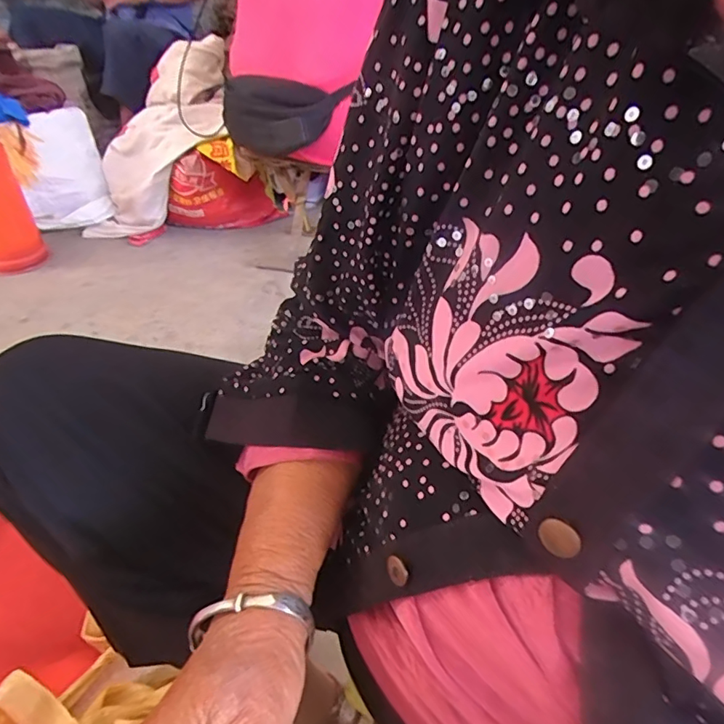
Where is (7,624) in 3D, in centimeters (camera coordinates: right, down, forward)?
(-37.3, 27.6, 52.9)

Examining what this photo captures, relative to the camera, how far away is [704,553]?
13.4 cm

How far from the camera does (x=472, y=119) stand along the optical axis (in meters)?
0.191

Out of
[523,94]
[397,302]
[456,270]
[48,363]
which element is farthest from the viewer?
[48,363]

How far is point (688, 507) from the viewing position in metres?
0.135

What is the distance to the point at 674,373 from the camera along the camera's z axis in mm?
133

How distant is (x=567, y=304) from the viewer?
161 mm

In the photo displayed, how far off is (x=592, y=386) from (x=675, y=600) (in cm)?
6.3

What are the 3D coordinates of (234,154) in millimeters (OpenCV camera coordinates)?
(-337, -549, 1328)

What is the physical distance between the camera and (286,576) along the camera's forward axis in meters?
0.237

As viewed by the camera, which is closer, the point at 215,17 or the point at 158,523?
the point at 158,523

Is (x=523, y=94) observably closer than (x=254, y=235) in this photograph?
Yes

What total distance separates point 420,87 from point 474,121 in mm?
28

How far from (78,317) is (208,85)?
762 mm

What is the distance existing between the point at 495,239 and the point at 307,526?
0.165 metres

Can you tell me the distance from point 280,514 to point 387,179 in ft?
0.551

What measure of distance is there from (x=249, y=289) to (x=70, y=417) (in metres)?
0.966

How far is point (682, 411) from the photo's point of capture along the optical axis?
0.134 meters

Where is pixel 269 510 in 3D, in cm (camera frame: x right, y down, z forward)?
(-4.7, 7.5, 25.3)

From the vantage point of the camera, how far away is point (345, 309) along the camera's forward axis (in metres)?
0.284

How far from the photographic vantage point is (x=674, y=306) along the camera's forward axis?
0.454 ft

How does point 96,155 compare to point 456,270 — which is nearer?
point 456,270

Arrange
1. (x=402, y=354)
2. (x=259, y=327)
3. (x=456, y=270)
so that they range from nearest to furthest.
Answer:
(x=456, y=270) < (x=402, y=354) < (x=259, y=327)
